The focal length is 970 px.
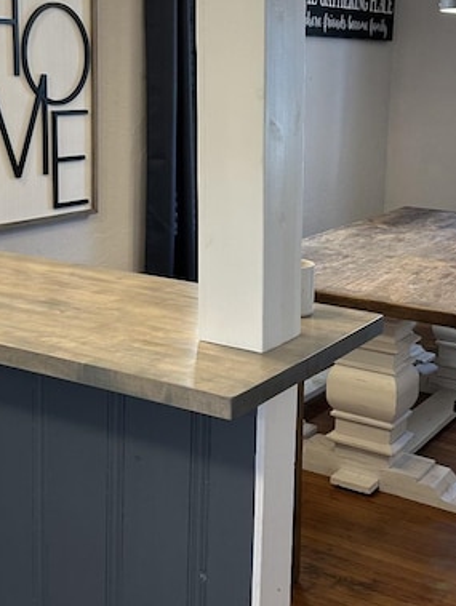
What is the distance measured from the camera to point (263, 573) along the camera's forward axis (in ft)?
6.45

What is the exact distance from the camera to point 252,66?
1.74 metres

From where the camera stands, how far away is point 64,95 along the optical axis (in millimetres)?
3305

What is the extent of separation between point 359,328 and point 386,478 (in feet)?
5.11

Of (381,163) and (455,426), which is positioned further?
(381,163)

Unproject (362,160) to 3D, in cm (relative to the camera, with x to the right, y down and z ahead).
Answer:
(80, -84, 568)

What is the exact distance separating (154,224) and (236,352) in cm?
190

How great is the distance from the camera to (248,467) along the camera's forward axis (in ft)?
6.33

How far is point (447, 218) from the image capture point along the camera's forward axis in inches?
183

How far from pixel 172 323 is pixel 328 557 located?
4.14 feet

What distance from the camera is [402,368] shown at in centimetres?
352

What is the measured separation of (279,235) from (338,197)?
145 inches

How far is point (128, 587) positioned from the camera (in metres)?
2.16

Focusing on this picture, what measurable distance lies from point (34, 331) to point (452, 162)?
4.22 metres

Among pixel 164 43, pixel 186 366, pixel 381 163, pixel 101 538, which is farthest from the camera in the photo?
pixel 381 163

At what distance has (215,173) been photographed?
1826mm

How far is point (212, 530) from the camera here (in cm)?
202

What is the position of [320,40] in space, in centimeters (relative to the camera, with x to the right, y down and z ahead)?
(49, -138, 502)

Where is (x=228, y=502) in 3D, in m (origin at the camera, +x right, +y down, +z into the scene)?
(0.00, 0.40, 1.98)

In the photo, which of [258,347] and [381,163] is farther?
[381,163]

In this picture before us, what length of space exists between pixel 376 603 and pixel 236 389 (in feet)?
4.38

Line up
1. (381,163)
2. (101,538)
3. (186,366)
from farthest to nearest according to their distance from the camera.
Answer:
(381,163), (101,538), (186,366)

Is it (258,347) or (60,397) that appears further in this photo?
(60,397)
